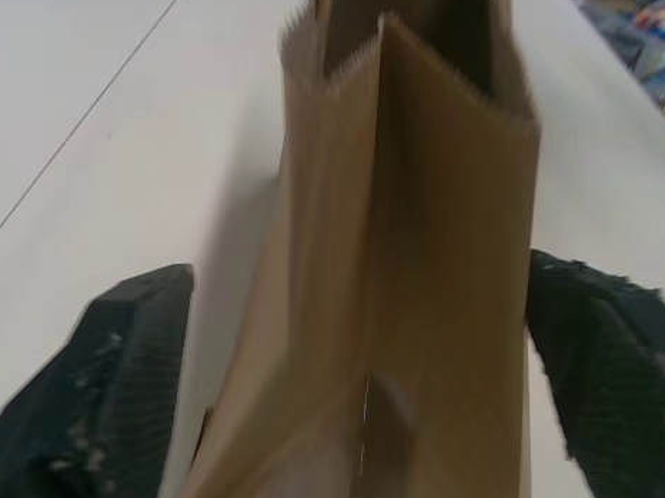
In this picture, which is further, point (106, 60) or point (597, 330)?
point (106, 60)

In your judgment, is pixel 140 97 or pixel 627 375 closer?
pixel 627 375

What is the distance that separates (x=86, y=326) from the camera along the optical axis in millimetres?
73

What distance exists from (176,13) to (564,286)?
462 mm

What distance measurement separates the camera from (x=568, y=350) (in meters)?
0.083

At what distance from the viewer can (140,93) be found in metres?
0.369

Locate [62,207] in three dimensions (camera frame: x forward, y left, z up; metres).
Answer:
(0.283, 0.137, 0.021)

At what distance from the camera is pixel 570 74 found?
1.421ft

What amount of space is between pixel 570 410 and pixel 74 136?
0.321 m

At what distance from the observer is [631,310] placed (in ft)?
0.239

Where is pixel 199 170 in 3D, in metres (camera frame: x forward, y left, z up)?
(0.313, 0.074, 0.044)

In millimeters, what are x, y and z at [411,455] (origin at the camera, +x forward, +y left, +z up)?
(129, -18, -47)

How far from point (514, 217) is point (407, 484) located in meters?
0.074

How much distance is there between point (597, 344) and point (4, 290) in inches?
9.32

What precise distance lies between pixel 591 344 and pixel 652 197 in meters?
0.299

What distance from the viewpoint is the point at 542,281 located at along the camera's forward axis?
0.291 feet

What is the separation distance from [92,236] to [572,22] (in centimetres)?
46.0

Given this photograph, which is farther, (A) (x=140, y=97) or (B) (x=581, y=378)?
(A) (x=140, y=97)

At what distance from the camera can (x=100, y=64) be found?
0.391 meters

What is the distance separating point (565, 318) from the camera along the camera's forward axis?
3.27 inches

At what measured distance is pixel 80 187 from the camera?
0.970 ft
